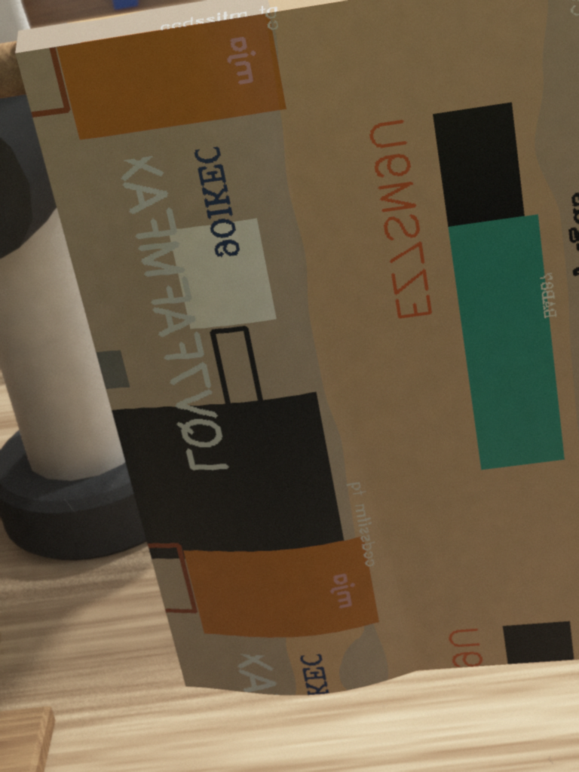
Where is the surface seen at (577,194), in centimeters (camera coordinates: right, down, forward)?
(7.9, -5.3, 45.0)

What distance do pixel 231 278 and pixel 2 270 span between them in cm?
27.8

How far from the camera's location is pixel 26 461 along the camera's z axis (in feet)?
2.621

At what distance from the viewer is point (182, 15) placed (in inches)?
17.14

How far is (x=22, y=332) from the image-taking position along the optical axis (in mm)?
736

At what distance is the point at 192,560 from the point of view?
1.703 feet

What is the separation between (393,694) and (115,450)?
0.194 meters

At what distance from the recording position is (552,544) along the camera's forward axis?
19.89 inches

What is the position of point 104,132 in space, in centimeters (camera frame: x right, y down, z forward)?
(-5.1, -6.9, 44.7)

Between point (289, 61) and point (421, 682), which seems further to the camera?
point (421, 682)

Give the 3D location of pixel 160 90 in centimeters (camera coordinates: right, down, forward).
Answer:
(-3.5, -8.0, 44.1)

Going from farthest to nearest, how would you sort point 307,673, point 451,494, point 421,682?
1. point 421,682
2. point 307,673
3. point 451,494

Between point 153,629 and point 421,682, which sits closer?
point 421,682

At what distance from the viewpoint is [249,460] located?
1.623ft

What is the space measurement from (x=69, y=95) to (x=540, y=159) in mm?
129

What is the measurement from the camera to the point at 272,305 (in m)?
0.470

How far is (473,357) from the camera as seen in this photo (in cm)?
47.5

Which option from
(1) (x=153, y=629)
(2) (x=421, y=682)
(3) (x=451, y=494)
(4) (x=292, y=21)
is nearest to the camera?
(4) (x=292, y=21)

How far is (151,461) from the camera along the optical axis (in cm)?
50.2

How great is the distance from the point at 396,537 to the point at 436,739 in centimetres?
15.7

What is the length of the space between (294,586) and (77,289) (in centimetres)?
26.2

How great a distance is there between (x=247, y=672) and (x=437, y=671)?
153 mm

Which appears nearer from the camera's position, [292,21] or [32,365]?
[292,21]
